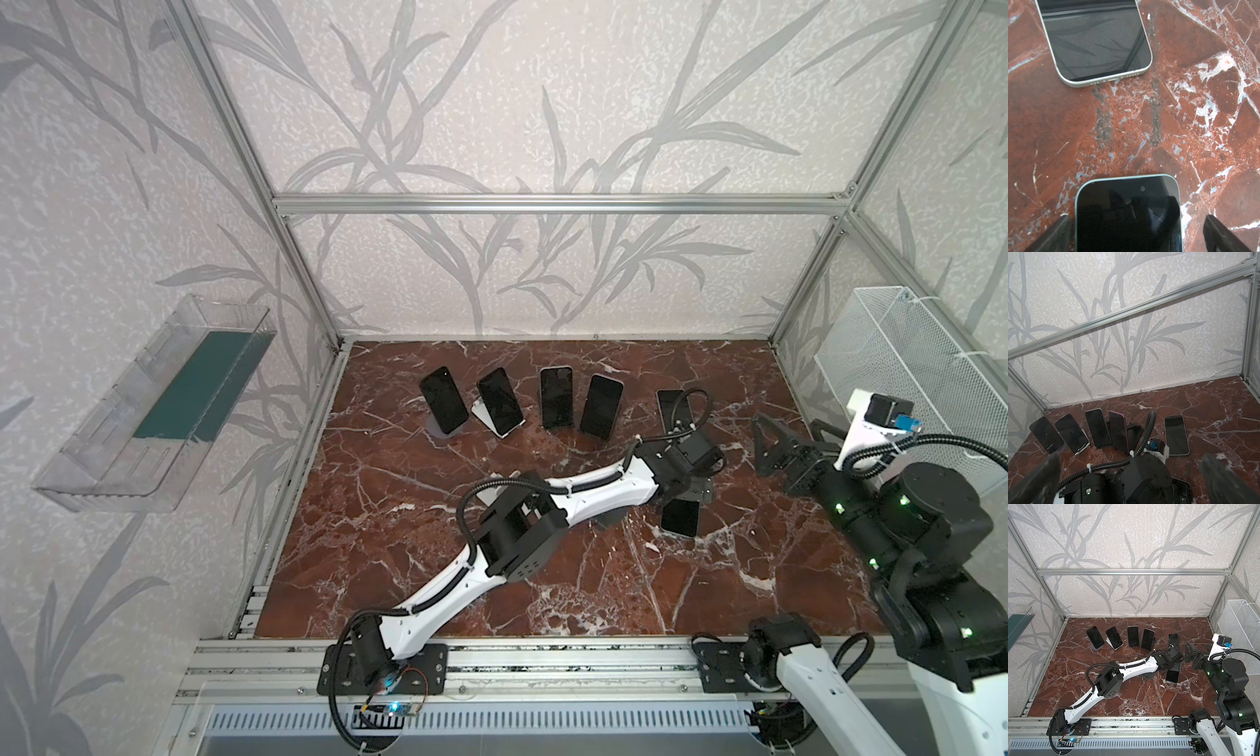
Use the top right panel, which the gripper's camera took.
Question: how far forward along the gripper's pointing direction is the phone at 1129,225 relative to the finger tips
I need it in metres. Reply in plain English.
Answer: The phone at 1129,225 is 0.006 metres ahead.

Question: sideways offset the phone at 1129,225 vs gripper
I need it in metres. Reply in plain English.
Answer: Estimate: 0.005 metres left.

